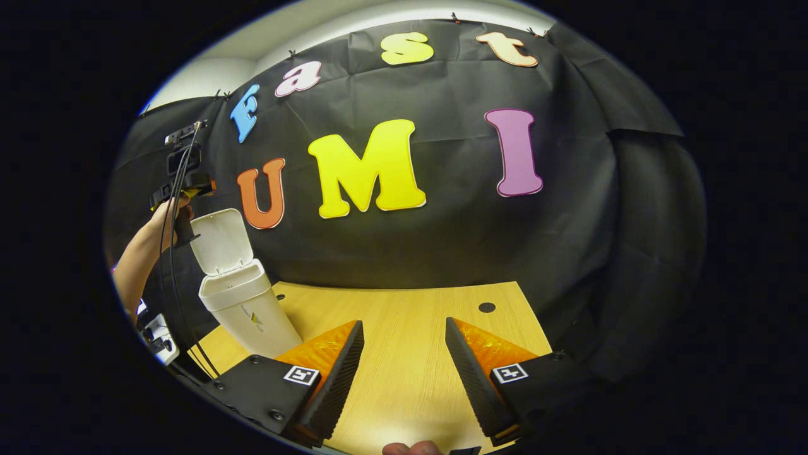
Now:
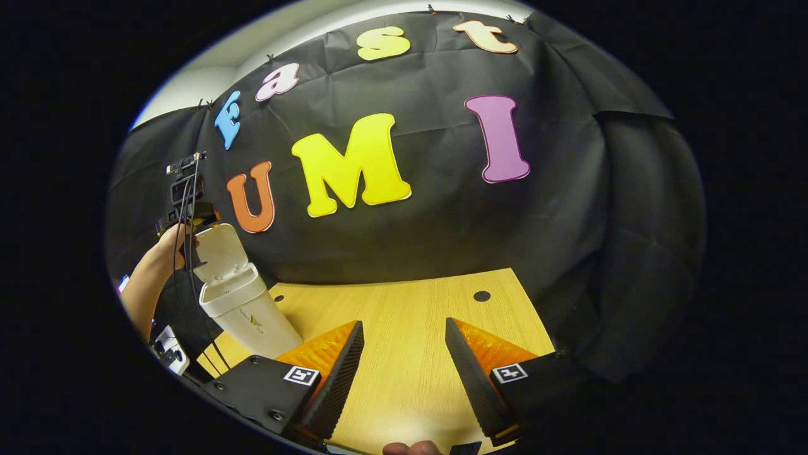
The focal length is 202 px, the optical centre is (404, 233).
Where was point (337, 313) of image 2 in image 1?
[340, 316]
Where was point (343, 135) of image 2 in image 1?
[362, 138]
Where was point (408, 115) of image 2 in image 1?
[428, 123]
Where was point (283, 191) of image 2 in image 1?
[295, 190]
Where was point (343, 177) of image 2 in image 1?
[358, 180]
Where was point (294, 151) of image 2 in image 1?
[310, 150]
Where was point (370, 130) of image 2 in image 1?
[389, 135]
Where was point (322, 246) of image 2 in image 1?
[330, 248]
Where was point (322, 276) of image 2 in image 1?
[327, 278]
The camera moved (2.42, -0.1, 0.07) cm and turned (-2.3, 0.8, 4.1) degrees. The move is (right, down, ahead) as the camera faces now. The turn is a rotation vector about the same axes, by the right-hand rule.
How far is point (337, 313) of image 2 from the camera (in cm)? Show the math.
Match in image 1: (340, 316)
Lens distortion: too large to triangulate
Depth ≈ 60.3 cm
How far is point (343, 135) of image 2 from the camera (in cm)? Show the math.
Match in image 1: (362, 138)
Lens distortion: too large to triangulate
Depth ≈ 50.8 cm
